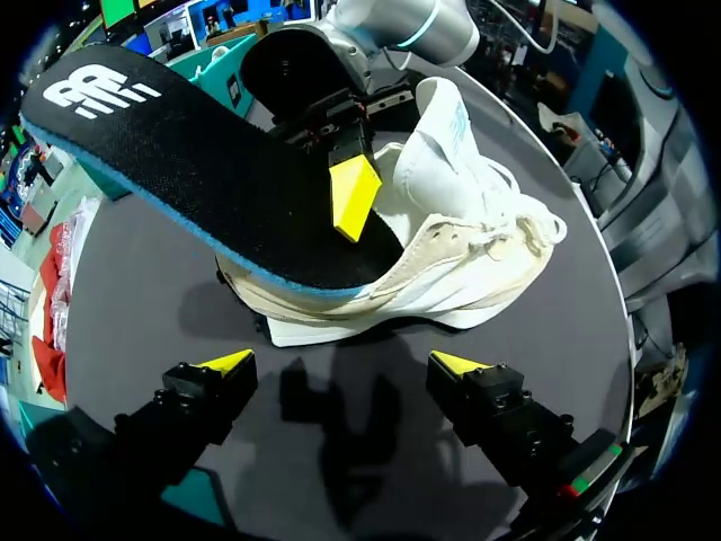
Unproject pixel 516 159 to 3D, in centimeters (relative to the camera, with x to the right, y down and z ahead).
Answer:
(28.8, -18.9, 30.8)

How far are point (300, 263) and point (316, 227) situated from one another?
22mm

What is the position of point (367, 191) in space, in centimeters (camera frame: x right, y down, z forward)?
(0.9, -4.0, 11.9)

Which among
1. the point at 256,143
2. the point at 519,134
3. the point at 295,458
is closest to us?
the point at 256,143

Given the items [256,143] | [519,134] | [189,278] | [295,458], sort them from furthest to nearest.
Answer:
[519,134] > [189,278] > [295,458] > [256,143]

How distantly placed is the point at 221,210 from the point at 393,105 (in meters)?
0.14

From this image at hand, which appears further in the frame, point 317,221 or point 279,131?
point 279,131

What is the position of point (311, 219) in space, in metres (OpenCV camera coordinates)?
(-0.018, -0.022, 0.105)

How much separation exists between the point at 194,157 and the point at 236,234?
0.106 feet

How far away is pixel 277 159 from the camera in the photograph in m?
0.10

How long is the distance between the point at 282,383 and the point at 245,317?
0.07 meters

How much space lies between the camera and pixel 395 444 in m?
0.15

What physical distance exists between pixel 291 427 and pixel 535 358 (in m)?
0.24

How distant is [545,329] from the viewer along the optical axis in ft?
0.62

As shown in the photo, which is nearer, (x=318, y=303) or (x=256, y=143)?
(x=256, y=143)

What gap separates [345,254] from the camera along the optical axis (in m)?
0.12

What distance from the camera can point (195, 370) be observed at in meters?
0.07

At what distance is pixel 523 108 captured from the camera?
1896 millimetres

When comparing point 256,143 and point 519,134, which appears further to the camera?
point 519,134

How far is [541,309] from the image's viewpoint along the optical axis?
0.20 meters

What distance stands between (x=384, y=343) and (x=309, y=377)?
69 millimetres

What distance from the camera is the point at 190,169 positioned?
0.06 meters

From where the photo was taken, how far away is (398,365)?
185 millimetres
